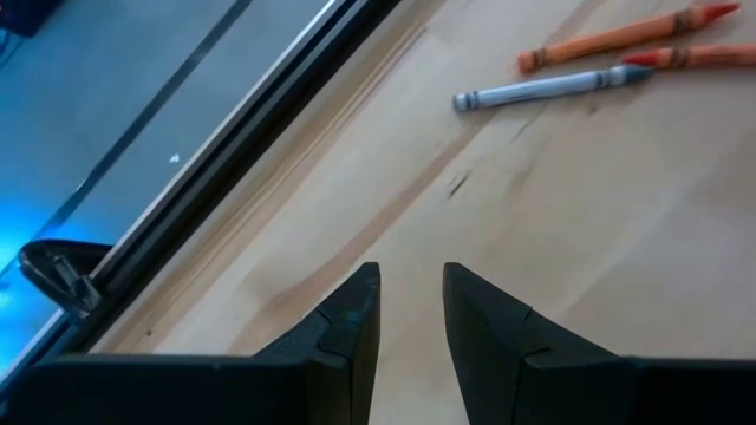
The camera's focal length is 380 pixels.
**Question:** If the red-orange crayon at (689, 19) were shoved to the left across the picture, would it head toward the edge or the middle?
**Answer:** the middle

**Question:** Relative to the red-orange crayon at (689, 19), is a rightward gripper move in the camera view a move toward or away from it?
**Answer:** toward

